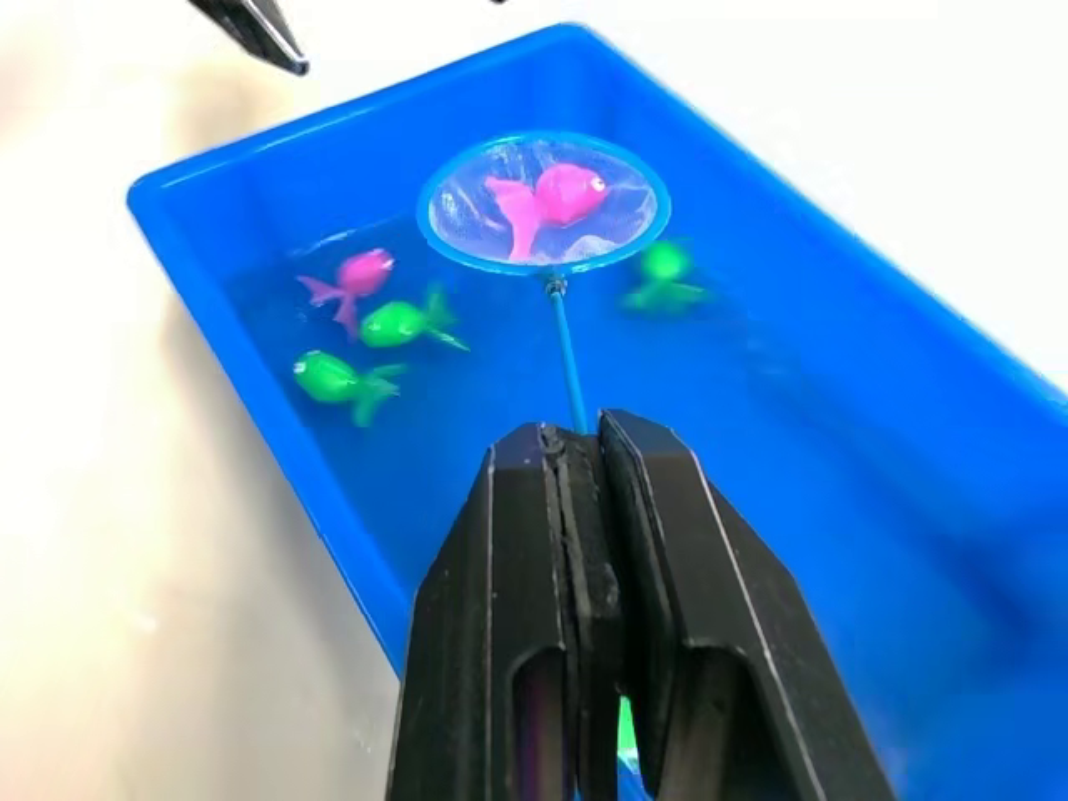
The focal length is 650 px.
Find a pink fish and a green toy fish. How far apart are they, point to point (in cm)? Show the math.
Pink fish: at (569, 191), depth ≈ 19.8 cm
Green toy fish: at (664, 262), depth ≈ 26.3 cm
Offset across the image ≈ 4.3 cm
Depth offset = 26.3 - 19.8 = 6.5 cm
Total distance = √(offset across the image² + depth offset²) = √(4.3² + 6.5²) = 7.8 cm
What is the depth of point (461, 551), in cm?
6.4
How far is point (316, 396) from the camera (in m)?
0.235
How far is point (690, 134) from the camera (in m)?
0.246
